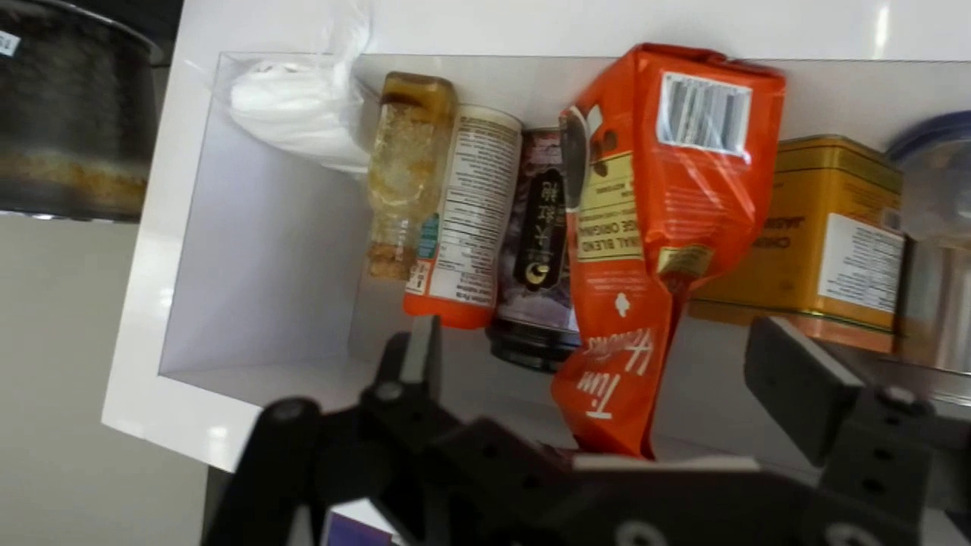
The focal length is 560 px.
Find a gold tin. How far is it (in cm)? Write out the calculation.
Location: (801, 198)
Endpoints: (794, 313), (825, 135)
Size in pixels = √((825 − 794)² + (313 − 135)²) = 181 px
True size ≈ 9.9 cm
Distance = focal length × true size / size in pixels = 560 × 9.9 / 181 = 30.6 cm
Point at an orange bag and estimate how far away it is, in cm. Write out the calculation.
Location: (706, 198)
Endpoints: (623, 455), (680, 46)
Size in pixels = √((680 − 623)² + (455 − 46)²) = 413 px
True size ≈ 18.2 cm
Distance = focal length × true size / size in pixels = 560 × 18.2 / 413 = 24.7 cm
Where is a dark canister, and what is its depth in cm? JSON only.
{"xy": [534, 227], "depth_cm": 37.4}
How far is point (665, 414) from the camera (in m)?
0.397
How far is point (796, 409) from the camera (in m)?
0.137
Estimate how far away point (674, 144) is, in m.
0.234
